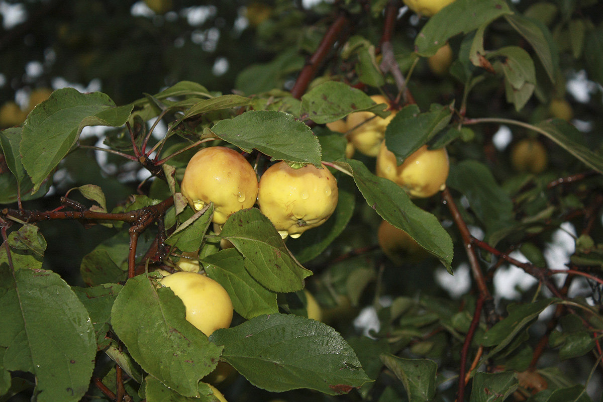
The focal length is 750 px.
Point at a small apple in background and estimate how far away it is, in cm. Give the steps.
Pixel: (415, 171)
Opposite edges: (377, 165), (447, 175)
Size in the image = √((447 - 377)² + (175 - 165)²) = 71 px
Physical size ≈ 4.2 cm
Depth = focal length × physical size / size in the image = 750 × 4.2 / 71 = 44.4 cm
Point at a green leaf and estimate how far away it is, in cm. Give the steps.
Pixel: (290, 355)
Opposite edges: (210, 337), (369, 379)
Size in the image = √((369 - 210)² + (379 - 337)²) = 164 px
Physical size ≈ 7.9 cm
Depth = focal length × physical size / size in the image = 750 × 7.9 / 164 = 36.1 cm
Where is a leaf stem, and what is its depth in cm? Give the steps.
Pixel: (109, 151)
Opposite edges: (79, 144), (137, 159)
Size in the image = √((137 - 79)² + (159 - 144)²) = 60 px
Physical size ≈ 3.1 cm
Depth = focal length × physical size / size in the image = 750 × 3.1 / 60 = 38.8 cm
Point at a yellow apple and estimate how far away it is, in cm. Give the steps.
Pixel: (296, 197)
Opposite edges: (257, 199), (338, 195)
Size in the image = √((338 - 257)² + (199 - 195)²) = 81 px
Physical size ≈ 4.0 cm
Depth = focal length × physical size / size in the image = 750 × 4.0 / 81 = 37.0 cm
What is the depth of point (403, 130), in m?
0.43
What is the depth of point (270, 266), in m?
0.36
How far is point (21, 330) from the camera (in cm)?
34.6
